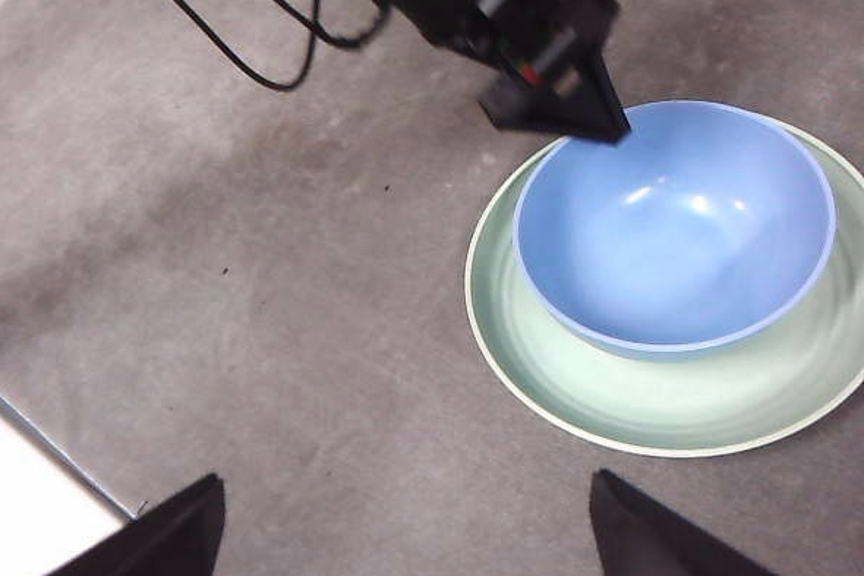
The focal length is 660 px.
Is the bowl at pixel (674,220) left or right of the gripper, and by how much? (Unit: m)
0.147 m to the right
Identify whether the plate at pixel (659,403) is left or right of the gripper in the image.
Right
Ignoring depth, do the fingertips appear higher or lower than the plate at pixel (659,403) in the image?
Lower
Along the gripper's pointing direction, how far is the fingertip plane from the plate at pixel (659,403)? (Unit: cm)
18.3 cm
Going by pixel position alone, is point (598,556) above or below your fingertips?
Below
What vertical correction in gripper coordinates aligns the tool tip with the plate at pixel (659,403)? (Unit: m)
0.075 m down
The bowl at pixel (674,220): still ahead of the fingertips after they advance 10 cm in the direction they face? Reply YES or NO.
YES
